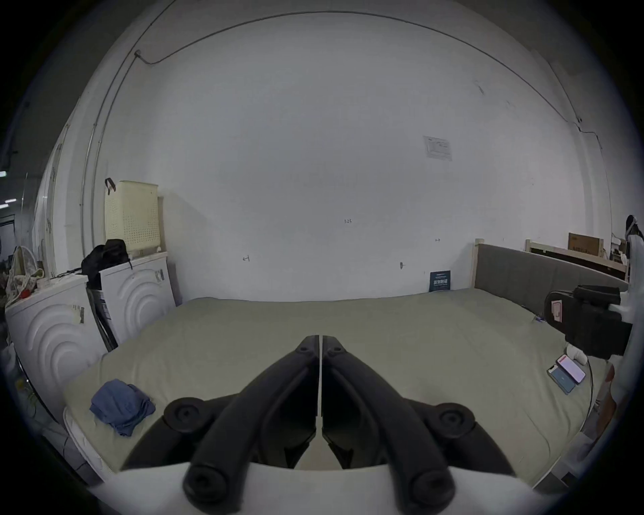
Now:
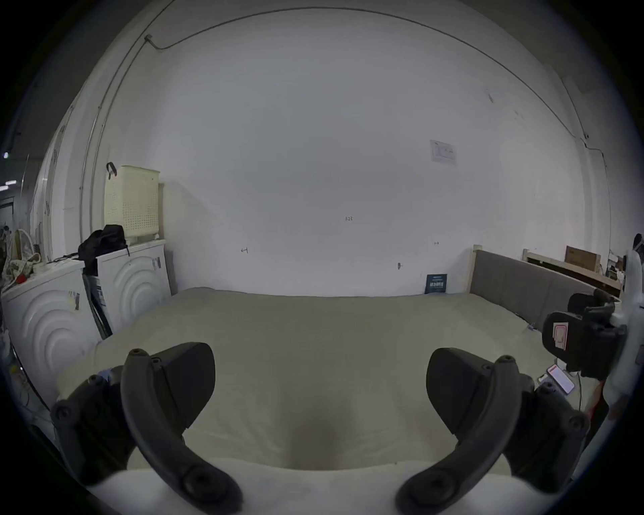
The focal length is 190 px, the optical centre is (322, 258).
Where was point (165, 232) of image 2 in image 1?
[167, 244]
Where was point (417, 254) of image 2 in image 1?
[419, 252]
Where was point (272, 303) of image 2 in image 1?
[276, 309]
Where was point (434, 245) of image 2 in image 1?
[435, 242]
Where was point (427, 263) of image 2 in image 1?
[429, 261]
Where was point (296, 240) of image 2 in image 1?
[296, 246]
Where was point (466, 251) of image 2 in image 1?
[468, 246]
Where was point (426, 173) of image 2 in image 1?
[422, 170]
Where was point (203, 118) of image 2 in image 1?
[197, 130]
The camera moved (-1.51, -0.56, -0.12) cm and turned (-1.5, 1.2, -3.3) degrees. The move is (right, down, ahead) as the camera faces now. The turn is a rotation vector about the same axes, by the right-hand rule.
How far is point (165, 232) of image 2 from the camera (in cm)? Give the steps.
Match in image 1: (167, 244)
Lens distortion: too large to triangulate
Estimated depth ≈ 110.0 cm
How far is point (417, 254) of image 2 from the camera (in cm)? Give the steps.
Match in image 1: (419, 252)
Lens distortion: too large to triangulate
Estimated depth ≈ 113.5 cm
